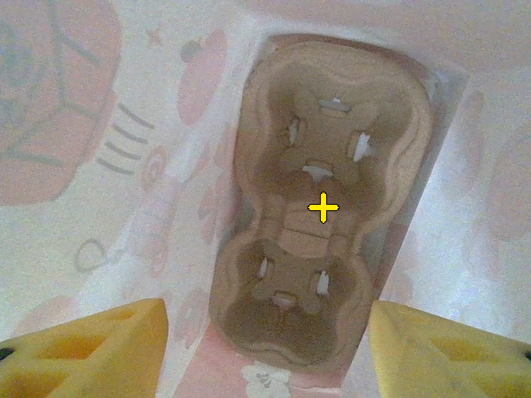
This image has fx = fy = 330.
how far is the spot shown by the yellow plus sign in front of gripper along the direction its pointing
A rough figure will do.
Around 11 cm.
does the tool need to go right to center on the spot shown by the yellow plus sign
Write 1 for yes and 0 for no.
1
